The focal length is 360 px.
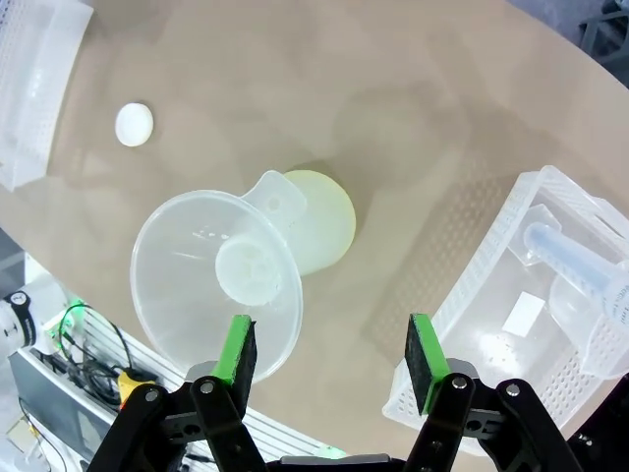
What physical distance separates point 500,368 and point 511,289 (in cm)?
10.6

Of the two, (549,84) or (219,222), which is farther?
(549,84)

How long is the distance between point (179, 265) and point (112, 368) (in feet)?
2.30

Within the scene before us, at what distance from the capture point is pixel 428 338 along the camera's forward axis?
0.12 metres

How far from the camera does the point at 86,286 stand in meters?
0.47

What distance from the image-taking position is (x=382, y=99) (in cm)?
32.8

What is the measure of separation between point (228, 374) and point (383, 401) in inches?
14.63

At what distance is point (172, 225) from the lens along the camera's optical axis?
0.18 m

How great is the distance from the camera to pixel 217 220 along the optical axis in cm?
18.6

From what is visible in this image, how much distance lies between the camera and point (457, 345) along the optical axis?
37.9cm

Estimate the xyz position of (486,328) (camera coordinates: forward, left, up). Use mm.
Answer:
(367, -194, -101)

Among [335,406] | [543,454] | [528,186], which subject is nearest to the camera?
[543,454]

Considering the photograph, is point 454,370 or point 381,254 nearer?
point 454,370

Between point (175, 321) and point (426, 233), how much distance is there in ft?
0.85

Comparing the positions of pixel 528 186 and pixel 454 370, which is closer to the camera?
pixel 454 370

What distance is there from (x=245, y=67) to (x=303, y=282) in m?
0.24

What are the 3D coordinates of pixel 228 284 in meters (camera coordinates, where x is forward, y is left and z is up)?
(0.221, 0.056, -0.028)

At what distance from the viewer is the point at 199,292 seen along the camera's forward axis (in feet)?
0.68

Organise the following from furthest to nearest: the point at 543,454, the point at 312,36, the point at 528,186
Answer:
the point at 312,36 > the point at 528,186 > the point at 543,454

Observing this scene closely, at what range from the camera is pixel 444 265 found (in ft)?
1.18

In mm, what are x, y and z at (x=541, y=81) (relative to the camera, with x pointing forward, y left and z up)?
(290, -232, 164)

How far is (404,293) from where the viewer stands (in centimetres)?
37.6

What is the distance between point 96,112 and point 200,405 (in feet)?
1.49
